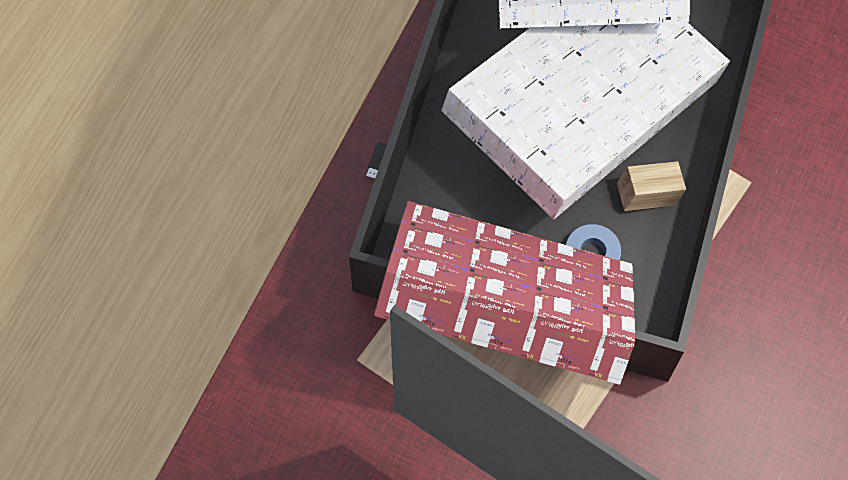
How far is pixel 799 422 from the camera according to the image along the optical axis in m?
1.875

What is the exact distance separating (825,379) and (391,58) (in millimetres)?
685

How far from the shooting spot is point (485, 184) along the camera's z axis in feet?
6.506

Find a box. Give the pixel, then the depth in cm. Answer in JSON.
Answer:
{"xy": [512, 292], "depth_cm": 174.6}

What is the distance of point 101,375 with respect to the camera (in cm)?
269.0

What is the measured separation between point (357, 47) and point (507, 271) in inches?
48.09

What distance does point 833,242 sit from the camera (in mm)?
1960

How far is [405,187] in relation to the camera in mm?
1981

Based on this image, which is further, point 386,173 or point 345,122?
point 345,122

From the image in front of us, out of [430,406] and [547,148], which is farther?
[547,148]

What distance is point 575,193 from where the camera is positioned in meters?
1.845

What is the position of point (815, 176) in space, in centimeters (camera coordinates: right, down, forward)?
(49.8, -8.1, 199.3)

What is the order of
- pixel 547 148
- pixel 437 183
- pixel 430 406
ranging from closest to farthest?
pixel 430 406
pixel 547 148
pixel 437 183

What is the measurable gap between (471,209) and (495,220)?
0.033 metres

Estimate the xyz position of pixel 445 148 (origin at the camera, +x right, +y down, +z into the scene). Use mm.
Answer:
(27, -117, 2001)

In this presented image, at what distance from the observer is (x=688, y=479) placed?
184.8 cm

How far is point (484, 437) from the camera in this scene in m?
1.628

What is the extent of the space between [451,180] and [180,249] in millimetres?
923
